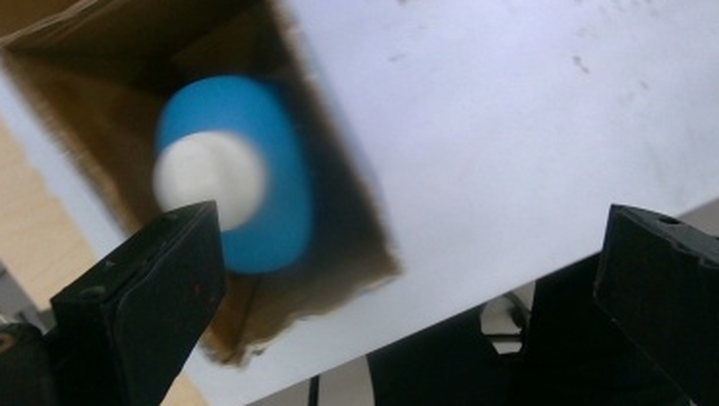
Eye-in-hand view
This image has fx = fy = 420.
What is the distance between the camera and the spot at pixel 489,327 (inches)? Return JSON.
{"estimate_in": 40.5}
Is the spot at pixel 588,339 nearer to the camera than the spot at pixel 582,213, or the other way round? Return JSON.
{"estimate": "spot at pixel 582,213"}
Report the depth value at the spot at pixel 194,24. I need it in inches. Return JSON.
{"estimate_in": 9.8}
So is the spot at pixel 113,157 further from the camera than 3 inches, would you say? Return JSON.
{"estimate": true}
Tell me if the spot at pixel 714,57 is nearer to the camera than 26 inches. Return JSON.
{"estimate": true}
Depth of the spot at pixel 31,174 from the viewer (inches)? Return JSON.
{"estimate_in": 12.8}
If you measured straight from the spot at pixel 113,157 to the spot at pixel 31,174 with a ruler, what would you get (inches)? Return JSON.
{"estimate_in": 8.3}
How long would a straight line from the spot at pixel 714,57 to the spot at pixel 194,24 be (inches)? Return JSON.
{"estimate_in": 16.1}
